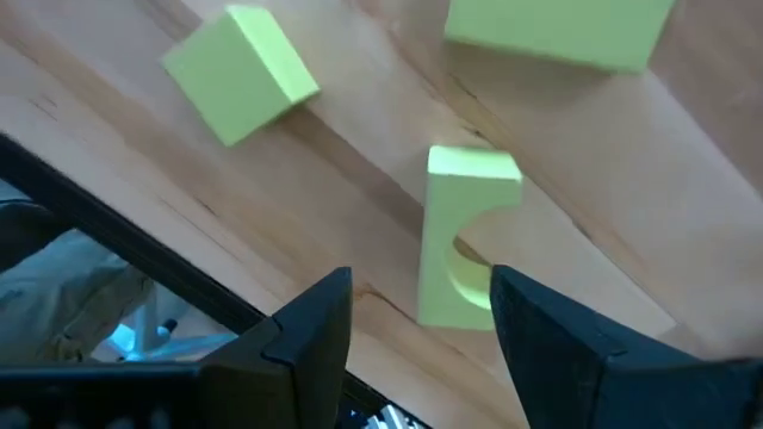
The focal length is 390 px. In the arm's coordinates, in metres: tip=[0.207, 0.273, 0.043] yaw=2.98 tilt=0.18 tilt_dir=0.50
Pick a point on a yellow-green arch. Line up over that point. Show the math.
Yellow-green arch: pixel (453, 297)
Spot straight below the gripper: (429, 239)
Gap right in the image ≈ 0.010 m
Gap up in the image ≈ -0.025 m
Image right, in the arm's axes = (cos(yaw), sin(yaw)) = (cos(2.98), sin(2.98)) = (-0.987, 0.161)
Image up, in the arm's axes = (-sin(yaw), cos(yaw)) = (-0.161, -0.987)
Move = gap right × image right + gap up × image up = 0.010 × (-0.987, 0.161) + (-0.025) × (-0.161, -0.987) = (-0.006, 0.026) m
Target = tip + move = (0.207, 0.273) + (-0.006, 0.026) = (0.201, 0.299) m
Distance to move = √((-0.006)² + 0.026²) = 0.027 m
Lined up before the move (within 0.02 m)? 0.027 ≥ 0.02, so no
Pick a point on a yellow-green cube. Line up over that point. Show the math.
Yellow-green cube: pixel (242, 72)
Spot straight below the gripper: (429, 239)
Gap right in the image ≈ -0.058 m
Gap up in the image ≈ 0.052 m
Image right, in the arm's axes = (cos(yaw), sin(yaw)) = (cos(2.98), sin(2.98)) = (-0.987, 0.161)
Image up, in the arm's axes = (-sin(yaw), cos(yaw)) = (-0.161, -0.987)
Move = gap right × image right + gap up × image up = -0.058 × (-0.987, 0.161) + 0.052 × (-0.161, -0.987) = (0.049, -0.061) m
Target = tip + move = (0.207, 0.273) + (0.049, -0.061) = (0.256, 0.212) m
Distance to move = √(0.049² + (-0.061)²) = 0.078 m
Lined up before the move (within 0.02 m)? 0.078 ≥ 0.02, so no
